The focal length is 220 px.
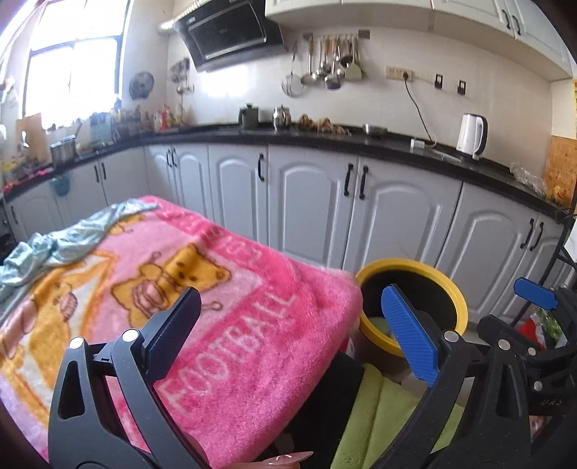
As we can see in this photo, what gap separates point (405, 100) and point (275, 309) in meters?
1.26

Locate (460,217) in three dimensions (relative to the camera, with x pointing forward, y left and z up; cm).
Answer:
(62.0, -61.6, 4.4)

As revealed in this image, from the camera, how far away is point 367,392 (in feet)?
0.71

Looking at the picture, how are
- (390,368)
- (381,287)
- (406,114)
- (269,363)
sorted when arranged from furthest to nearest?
(406,114)
(381,287)
(390,368)
(269,363)

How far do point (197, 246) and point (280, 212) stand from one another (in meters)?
0.63

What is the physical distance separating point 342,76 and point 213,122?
3.839 ft

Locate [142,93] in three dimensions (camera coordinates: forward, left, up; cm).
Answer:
(158.3, 149.2, 138.7)

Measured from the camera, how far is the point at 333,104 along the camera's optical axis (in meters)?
1.19

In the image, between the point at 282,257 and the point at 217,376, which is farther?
the point at 282,257

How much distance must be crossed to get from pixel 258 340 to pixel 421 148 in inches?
39.54

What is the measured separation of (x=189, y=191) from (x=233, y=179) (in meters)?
0.44

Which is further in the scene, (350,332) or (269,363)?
(350,332)

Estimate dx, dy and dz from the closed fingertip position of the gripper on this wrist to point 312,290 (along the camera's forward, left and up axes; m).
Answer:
(0.212, -0.038, -0.062)

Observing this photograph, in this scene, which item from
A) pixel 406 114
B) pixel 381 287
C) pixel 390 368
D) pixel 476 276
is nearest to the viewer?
pixel 390 368

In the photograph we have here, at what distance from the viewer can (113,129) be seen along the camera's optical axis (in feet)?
4.75

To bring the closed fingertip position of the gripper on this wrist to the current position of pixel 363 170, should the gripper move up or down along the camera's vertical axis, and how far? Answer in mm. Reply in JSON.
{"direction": "up", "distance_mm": 247}

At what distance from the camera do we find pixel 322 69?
43.35 inches

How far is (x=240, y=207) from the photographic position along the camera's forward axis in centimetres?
114.7

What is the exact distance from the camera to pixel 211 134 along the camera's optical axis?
1.03 meters

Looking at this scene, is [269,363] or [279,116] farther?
[279,116]

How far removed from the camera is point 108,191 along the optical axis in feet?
4.10

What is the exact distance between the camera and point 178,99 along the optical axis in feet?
5.81

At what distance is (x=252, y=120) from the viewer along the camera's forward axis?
139.7 cm

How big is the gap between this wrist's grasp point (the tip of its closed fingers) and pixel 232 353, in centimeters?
17.6

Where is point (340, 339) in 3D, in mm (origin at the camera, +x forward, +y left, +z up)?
(275, -72, -152)

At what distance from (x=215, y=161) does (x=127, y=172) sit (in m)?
0.92

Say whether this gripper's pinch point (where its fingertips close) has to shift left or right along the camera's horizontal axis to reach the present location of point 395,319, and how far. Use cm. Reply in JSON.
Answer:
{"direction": "right", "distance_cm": 5.2}
